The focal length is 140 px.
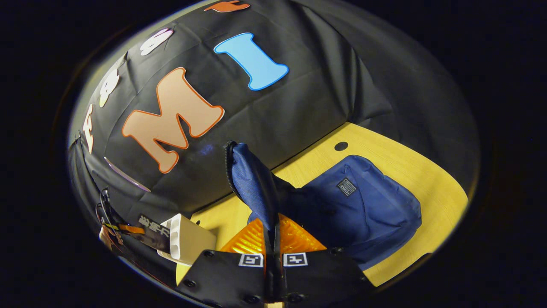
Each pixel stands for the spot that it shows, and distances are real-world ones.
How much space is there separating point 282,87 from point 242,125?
0.448 feet

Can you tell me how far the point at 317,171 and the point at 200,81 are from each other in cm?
36.7

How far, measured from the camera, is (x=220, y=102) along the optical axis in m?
0.267

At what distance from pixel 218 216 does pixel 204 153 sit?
0.854 feet

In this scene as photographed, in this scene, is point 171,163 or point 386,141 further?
point 171,163

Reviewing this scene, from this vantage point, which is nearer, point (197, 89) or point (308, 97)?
point (197, 89)

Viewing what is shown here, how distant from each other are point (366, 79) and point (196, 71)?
443mm

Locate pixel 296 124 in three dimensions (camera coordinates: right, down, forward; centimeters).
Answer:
(5.9, -9.6, 33.6)

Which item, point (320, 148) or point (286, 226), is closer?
point (286, 226)

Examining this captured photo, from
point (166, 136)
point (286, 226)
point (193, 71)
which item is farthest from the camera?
point (166, 136)

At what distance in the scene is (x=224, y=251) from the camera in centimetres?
6.7

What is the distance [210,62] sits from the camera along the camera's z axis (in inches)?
8.17

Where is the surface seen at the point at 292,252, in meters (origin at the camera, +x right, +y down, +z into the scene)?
(0.012, 0.072, 0.071)

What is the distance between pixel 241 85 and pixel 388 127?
1.295 feet

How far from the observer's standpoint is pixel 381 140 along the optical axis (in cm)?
26.1

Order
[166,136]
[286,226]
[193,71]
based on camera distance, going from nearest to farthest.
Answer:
[286,226] < [193,71] < [166,136]

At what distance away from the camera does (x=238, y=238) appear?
0.085 m

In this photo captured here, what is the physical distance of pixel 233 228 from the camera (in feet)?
1.116

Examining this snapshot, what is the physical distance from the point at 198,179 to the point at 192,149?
11.7cm

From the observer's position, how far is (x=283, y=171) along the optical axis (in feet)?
1.260

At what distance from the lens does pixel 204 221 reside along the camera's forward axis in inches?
16.68

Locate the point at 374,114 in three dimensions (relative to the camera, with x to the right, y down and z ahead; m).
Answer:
(0.313, -0.151, 0.318)

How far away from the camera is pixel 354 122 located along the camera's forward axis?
0.367 metres
